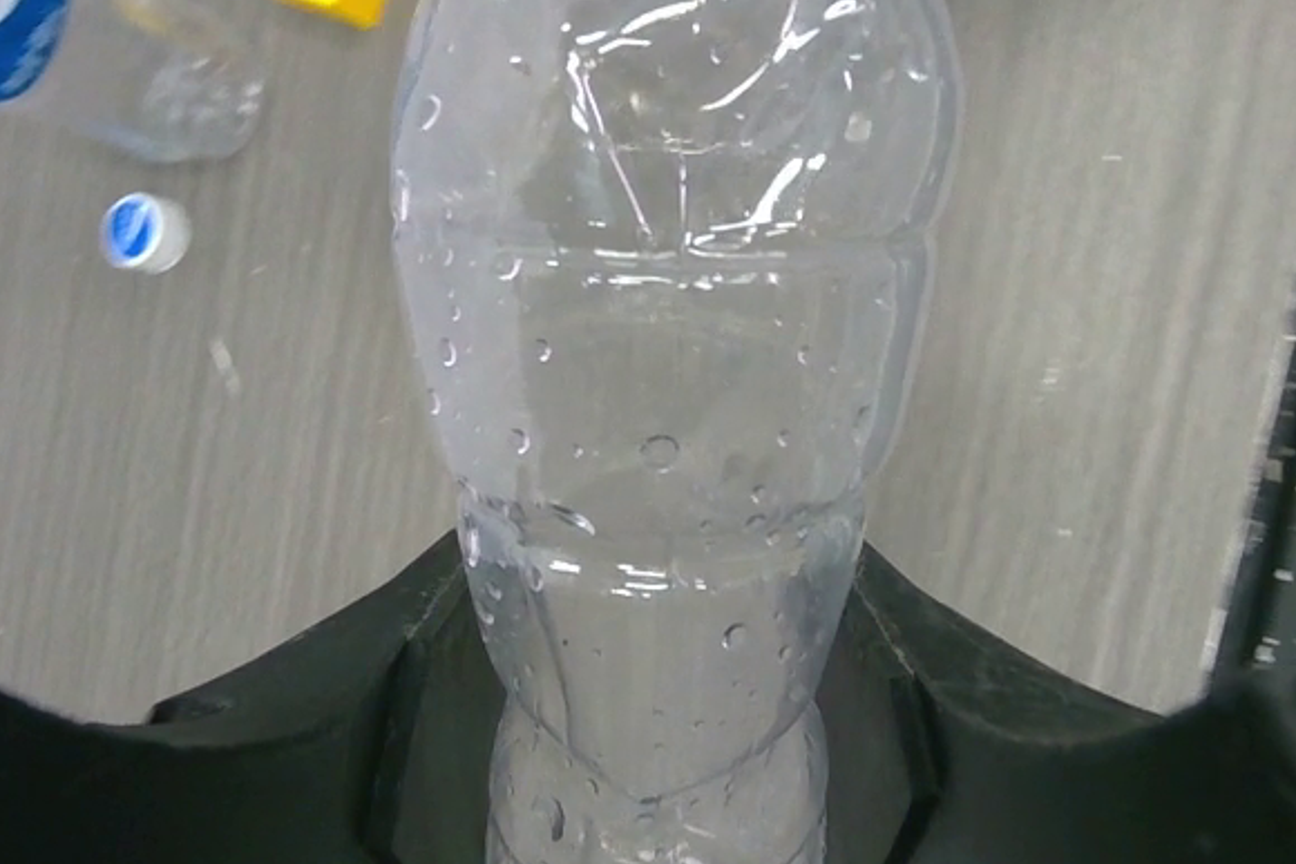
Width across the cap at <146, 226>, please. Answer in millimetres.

36 millimetres

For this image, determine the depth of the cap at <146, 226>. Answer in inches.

15.4 inches

